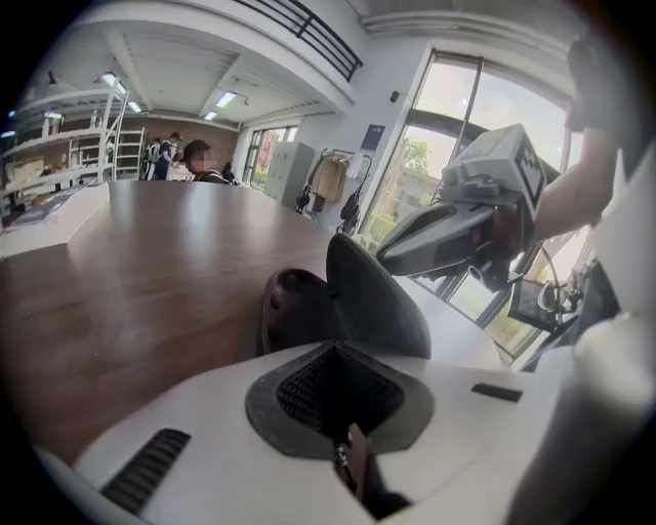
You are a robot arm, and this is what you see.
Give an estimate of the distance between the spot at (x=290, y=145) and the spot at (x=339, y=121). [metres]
1.05 metres

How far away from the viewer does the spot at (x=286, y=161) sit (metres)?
2.70 metres

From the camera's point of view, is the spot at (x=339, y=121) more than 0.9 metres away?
yes

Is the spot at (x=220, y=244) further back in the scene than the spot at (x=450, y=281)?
no

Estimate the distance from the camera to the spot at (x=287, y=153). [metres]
2.65 metres

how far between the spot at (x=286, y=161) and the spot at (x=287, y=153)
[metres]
0.18 metres

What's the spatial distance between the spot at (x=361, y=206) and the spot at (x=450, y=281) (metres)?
1.78 metres

